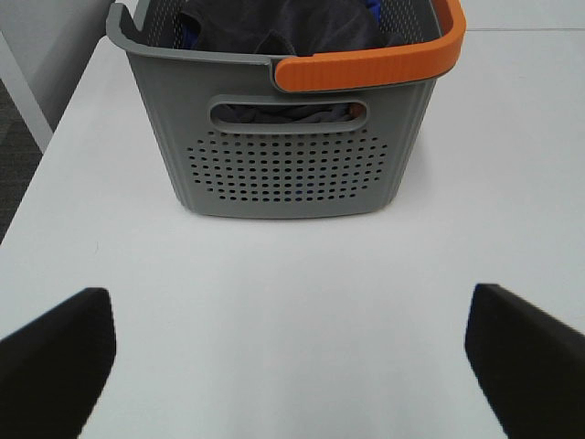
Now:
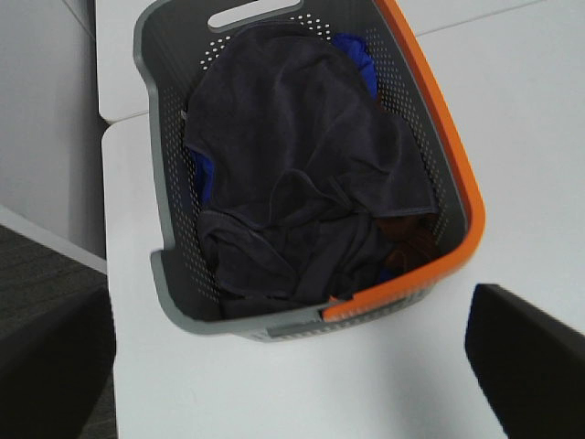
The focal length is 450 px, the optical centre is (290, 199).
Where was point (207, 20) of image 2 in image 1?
out of view
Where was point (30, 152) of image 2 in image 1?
out of view
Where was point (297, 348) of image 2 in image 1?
[232, 230]
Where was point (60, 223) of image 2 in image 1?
[28, 64]
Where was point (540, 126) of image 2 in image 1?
[525, 108]
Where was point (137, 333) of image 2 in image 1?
[62, 185]
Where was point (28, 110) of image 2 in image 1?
out of view
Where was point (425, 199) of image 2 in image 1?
hidden
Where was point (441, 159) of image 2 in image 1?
[430, 23]
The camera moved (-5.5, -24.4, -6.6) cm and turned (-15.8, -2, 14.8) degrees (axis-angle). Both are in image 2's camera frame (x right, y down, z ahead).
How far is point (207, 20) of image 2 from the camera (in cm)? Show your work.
Match in image 1: out of view, so can't triangulate
Depth ≈ 52.8 cm
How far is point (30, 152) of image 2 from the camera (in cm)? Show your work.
Match in image 1: out of view, so can't triangulate
Depth ≈ 52.6 cm
